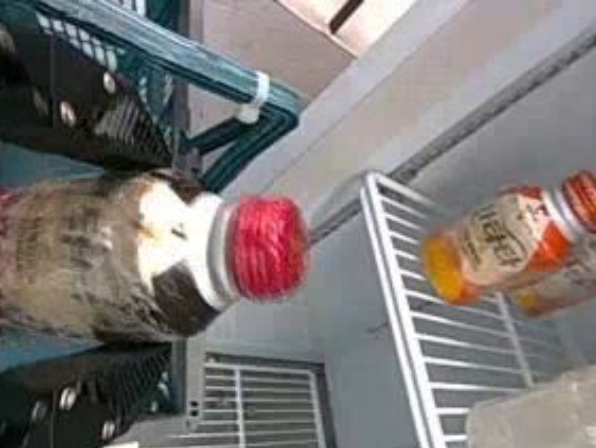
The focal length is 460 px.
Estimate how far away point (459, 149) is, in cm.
38.6
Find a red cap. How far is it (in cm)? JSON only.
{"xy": [270, 249], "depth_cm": 16.4}
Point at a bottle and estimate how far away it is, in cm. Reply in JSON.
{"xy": [505, 245], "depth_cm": 31.5}
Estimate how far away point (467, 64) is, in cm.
30.8
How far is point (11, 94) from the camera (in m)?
0.115
